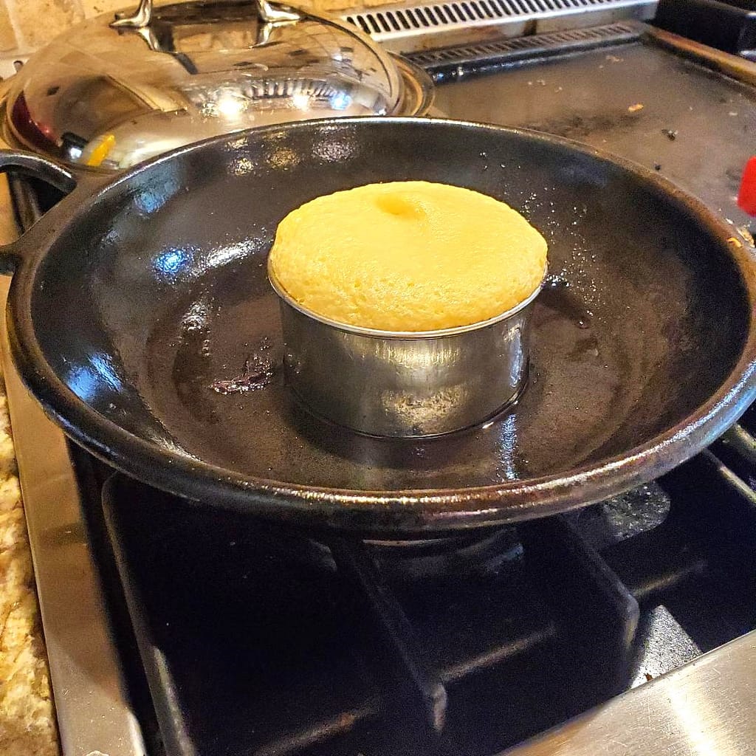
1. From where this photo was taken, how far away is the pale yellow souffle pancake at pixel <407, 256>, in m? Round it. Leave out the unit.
0.42
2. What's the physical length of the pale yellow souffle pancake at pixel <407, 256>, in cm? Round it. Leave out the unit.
11
